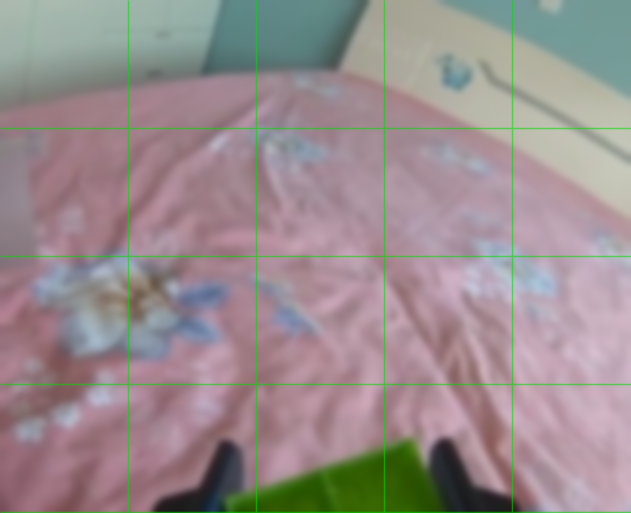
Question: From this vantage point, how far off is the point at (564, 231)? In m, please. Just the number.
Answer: 1.39

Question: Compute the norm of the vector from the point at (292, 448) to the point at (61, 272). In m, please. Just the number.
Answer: 0.37

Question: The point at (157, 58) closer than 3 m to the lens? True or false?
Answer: true

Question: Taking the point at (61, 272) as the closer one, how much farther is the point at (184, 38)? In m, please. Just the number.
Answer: 1.91

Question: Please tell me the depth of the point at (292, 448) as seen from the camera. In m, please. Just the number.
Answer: 0.47

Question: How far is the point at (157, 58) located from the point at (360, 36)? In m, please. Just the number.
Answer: 1.06

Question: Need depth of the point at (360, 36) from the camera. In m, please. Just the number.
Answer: 2.19

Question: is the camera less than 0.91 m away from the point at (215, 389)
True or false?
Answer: true

